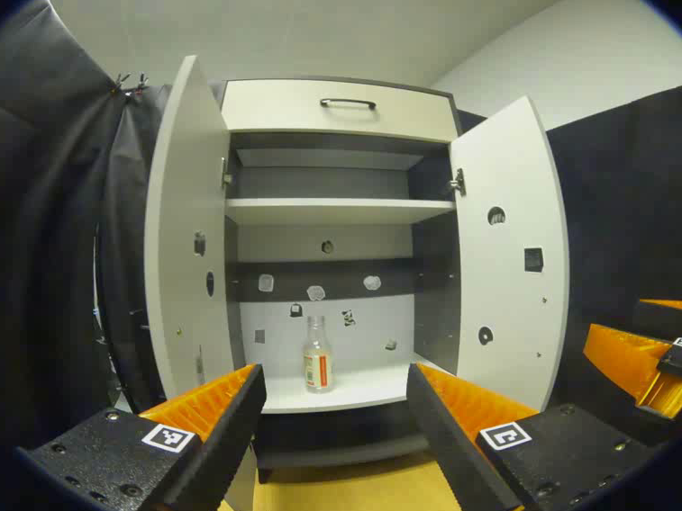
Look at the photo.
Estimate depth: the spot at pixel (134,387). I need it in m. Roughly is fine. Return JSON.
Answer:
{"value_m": 0.38}
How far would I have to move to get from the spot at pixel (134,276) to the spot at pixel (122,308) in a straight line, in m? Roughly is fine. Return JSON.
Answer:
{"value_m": 0.07}
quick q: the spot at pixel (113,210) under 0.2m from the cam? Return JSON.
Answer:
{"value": false}
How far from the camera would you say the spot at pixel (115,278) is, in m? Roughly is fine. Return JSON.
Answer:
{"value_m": 0.39}
